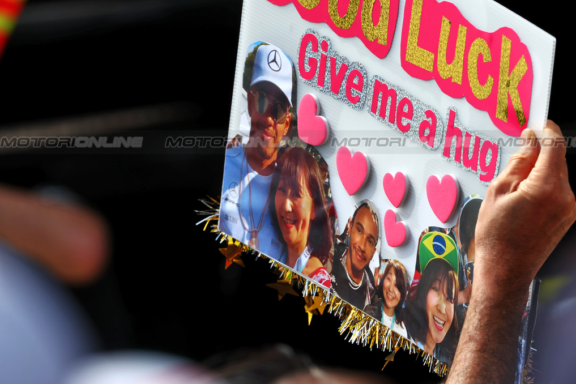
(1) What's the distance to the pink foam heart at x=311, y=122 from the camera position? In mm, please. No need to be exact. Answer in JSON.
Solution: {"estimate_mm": 874}
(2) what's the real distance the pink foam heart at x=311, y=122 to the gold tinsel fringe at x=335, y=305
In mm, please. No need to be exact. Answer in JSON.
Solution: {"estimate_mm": 169}
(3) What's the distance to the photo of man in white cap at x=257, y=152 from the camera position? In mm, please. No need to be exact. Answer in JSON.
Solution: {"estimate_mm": 933}
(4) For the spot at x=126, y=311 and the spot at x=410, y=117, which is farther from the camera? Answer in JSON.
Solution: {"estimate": "spot at x=126, y=311"}
